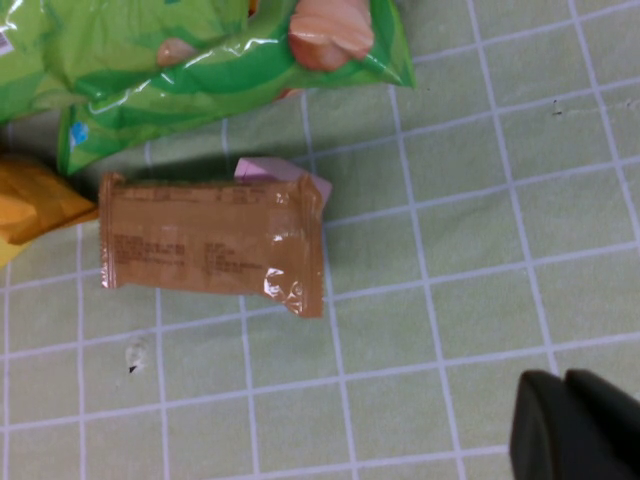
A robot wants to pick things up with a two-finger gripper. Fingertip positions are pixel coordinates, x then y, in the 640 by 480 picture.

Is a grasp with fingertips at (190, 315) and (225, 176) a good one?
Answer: Yes

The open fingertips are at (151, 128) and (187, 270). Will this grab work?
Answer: No

